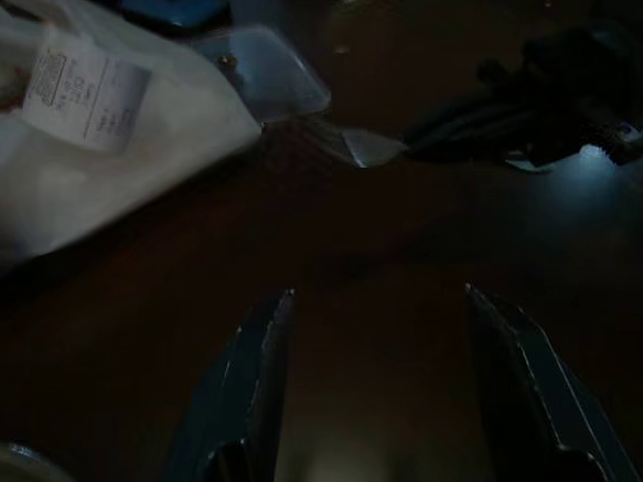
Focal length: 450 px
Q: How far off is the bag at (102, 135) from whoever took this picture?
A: It's about 10.0 in away.
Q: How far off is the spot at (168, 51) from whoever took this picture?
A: It's about 12.6 in away.
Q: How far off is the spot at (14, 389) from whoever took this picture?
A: It's about 9.3 in away.
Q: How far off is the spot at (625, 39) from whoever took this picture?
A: It's about 8.7 in away.
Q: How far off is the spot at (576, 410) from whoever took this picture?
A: It's about 2.7 in away.
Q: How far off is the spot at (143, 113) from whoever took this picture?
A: It's about 11.3 in away.
